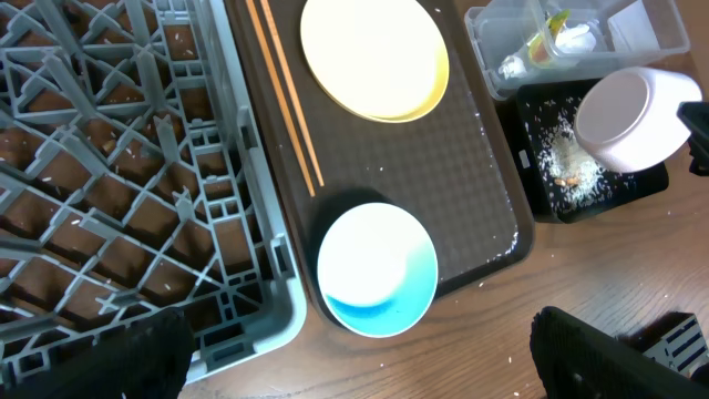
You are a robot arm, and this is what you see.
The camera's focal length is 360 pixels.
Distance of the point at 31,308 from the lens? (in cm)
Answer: I'd say 25.8 cm.
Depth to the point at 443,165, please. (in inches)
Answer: Somewhere near 17.0 in.
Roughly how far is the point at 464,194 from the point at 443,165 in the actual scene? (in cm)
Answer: 4.4 cm
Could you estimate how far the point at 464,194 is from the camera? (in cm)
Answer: 43.6 cm.
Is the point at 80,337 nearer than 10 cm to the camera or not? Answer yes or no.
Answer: no
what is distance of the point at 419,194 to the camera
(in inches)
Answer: Maybe 16.2 in.
